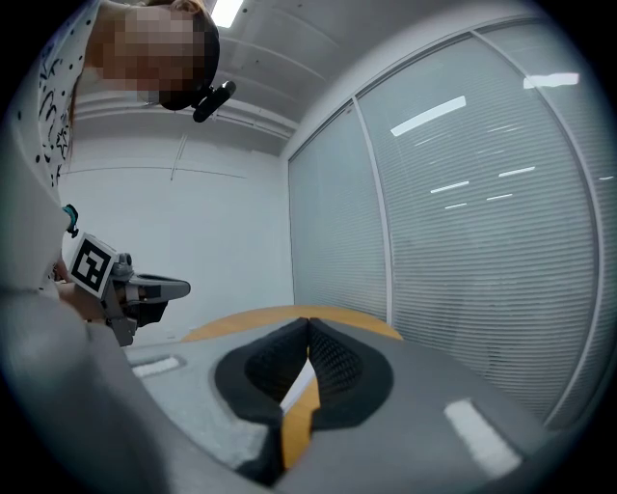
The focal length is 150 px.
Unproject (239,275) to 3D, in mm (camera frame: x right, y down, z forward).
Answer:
(-773, 330, 1487)

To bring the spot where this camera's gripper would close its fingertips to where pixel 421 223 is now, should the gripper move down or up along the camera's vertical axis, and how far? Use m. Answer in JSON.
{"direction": "up", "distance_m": 0.167}

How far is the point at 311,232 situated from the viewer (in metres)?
1.391

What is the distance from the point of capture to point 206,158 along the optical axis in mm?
1445

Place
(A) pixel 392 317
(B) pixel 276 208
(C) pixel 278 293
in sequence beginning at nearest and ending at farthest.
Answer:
(A) pixel 392 317
(C) pixel 278 293
(B) pixel 276 208

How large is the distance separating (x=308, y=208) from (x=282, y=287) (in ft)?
3.260

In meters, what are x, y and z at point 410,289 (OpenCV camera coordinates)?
(0.540, 0.241, 0.680)

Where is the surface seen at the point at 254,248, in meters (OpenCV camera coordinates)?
(-0.648, 0.036, 1.618)

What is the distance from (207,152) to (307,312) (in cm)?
215.2

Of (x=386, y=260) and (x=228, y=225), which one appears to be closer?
(x=386, y=260)

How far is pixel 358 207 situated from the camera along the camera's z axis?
97.5 cm

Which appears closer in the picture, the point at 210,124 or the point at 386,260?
the point at 386,260

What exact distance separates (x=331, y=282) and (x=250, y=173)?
1.687 m

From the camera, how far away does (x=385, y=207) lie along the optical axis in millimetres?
805

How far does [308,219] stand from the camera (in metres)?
1.427

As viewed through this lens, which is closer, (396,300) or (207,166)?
(396,300)

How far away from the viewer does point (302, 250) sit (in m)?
1.510

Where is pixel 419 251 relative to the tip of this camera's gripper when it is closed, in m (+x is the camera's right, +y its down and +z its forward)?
(0.576, -0.022, 0.546)

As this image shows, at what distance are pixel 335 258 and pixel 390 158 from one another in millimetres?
798

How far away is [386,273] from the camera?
0.787 meters

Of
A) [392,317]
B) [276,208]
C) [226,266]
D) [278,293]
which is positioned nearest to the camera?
[392,317]

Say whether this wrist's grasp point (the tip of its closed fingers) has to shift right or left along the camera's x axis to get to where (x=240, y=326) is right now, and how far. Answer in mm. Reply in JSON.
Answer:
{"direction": "left", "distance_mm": 375}

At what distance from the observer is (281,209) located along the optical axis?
1.847 m

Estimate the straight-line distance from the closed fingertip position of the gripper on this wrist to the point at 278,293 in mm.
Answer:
1691

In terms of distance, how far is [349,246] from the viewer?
103.2cm

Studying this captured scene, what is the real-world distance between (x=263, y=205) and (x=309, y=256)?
915 millimetres

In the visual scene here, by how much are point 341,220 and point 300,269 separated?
72.4cm
